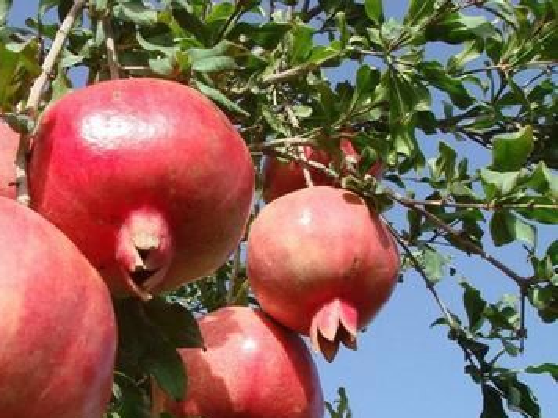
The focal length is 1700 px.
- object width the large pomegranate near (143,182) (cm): 9.4
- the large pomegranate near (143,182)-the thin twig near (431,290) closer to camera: large pomegranate
